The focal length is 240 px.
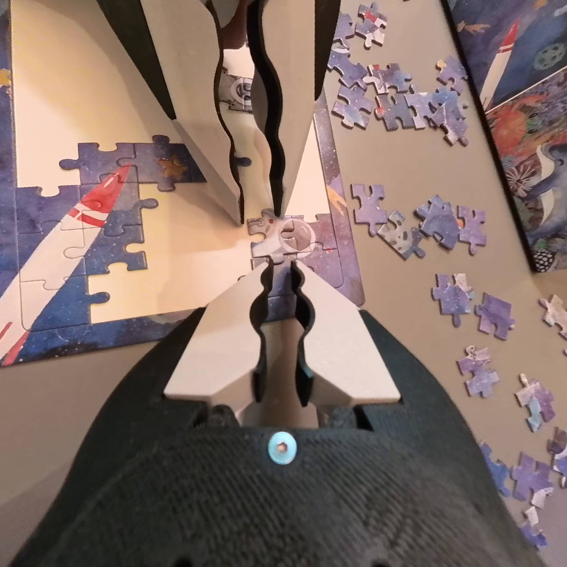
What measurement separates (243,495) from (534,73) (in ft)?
1.096

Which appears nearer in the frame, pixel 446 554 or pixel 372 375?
pixel 446 554

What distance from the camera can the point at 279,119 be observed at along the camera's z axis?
119mm

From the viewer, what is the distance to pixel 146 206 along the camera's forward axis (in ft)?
0.489

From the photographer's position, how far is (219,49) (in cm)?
9.8

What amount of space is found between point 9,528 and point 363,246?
24.9 centimetres

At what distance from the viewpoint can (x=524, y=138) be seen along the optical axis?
20.2 cm

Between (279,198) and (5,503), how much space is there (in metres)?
0.211

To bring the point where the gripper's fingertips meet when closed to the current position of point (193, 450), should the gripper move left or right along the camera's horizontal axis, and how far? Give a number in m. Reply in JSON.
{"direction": "left", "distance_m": 0.019}

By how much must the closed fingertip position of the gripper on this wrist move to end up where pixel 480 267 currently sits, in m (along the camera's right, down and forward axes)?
(0.164, 0.001, 0.045)

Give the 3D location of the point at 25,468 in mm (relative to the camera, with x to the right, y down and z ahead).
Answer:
(-129, 92, 119)

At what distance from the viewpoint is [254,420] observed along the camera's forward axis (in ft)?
0.474

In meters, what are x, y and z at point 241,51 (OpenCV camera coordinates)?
(-0.032, -0.174, 0.179)

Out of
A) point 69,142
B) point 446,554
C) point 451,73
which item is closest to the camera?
point 446,554

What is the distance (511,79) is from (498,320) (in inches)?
8.12

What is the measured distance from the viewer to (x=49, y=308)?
0.131m

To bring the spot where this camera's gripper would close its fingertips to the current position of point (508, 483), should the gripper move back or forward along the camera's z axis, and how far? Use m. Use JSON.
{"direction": "forward", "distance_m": 0.022}

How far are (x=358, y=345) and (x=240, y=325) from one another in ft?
0.136

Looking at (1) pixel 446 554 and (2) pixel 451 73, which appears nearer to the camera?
(1) pixel 446 554

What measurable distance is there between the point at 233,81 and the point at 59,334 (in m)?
0.200

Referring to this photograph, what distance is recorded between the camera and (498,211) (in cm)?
21.1

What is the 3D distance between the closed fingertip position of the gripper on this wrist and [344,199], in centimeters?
7.3

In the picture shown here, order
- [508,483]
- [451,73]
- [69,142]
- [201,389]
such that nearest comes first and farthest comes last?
[201,389], [69,142], [508,483], [451,73]

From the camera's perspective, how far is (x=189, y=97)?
0.338 feet

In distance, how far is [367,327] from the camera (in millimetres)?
86

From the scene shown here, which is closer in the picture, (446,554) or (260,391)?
(446,554)

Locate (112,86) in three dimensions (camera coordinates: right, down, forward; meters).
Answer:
(-0.111, -0.128, 0.155)
